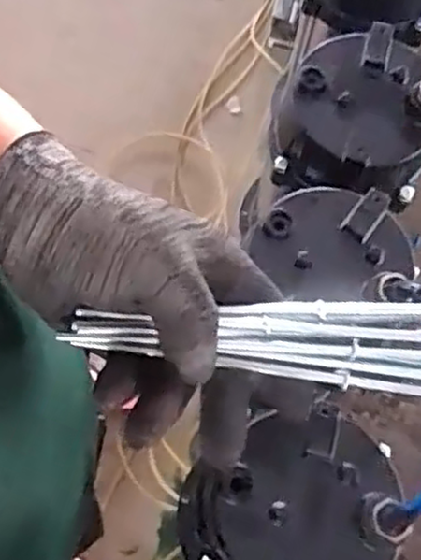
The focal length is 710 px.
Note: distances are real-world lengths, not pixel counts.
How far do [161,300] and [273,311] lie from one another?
60 millimetres

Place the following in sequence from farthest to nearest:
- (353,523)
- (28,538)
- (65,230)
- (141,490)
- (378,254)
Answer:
(141,490) > (378,254) > (353,523) > (28,538) > (65,230)

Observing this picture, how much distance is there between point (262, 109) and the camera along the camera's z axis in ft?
5.465

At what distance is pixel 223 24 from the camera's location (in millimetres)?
1687

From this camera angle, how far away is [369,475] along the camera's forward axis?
16.49 inches

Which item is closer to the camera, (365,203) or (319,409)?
(319,409)

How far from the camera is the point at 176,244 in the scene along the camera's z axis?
0.308 metres

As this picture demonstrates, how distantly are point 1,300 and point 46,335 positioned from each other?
41 millimetres

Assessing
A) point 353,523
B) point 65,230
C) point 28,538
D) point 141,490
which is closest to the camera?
point 65,230

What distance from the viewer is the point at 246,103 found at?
1672mm

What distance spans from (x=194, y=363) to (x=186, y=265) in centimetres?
4.3

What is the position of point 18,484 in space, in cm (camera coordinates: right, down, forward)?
(-9.8, 10.4, 35.7)

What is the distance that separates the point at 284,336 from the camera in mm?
335

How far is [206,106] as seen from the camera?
1.688m

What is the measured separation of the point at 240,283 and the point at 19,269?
10.5 centimetres

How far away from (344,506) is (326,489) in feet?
0.044

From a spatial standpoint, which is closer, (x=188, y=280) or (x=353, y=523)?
(x=188, y=280)

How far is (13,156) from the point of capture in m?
0.318

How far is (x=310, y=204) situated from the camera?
0.480 m

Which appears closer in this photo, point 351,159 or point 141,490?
point 351,159

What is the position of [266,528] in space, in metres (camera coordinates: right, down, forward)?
(0.031, 0.141, 0.411)

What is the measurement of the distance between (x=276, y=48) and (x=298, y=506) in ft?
4.888

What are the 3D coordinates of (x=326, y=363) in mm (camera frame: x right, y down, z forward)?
(54, 39, 337)
